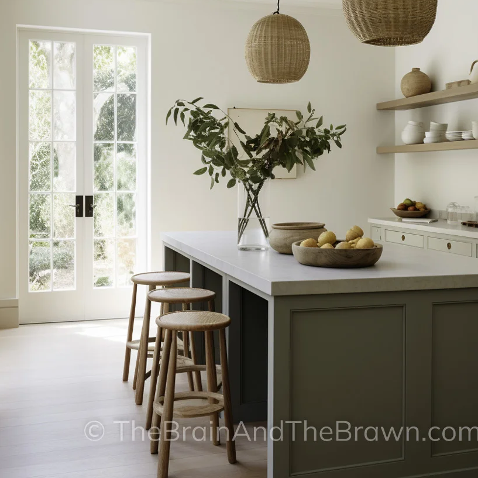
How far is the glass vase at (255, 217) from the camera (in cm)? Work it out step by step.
Edges: (265, 182), (265, 250)
Physical size ≈ 33.1 cm
Apparent size = 250 - 182 = 68 px
Focal length ≈ 650 px
Distance = focal length · physical size / apparent size = 650 · 33.1 / 68 = 316.4 cm
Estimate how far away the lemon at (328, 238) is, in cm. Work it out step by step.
Edges: (317, 239), (336, 239)
Physical size ≈ 8.1 cm
Apparent size = 336 - 317 = 19 px
Distance = focal length · physical size / apparent size = 650 · 8.1 / 19 = 277.1 cm
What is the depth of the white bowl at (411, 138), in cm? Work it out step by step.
Edges: (401, 136), (424, 138)
Physical size ≈ 19.9 cm
Apparent size = √((424 - 401)² + (138 - 136)²) = 23 px
Distance = focal length · physical size / apparent size = 650 · 19.9 / 23 = 562.4 cm
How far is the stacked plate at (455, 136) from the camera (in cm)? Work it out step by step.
Edges: (445, 136), (462, 135)
Physical size ≈ 13.0 cm
Apparent size = √((462 - 445)² + (136 - 135)²) = 17 px
Distance = focal length · physical size / apparent size = 650 · 13.0 / 17 = 497.1 cm
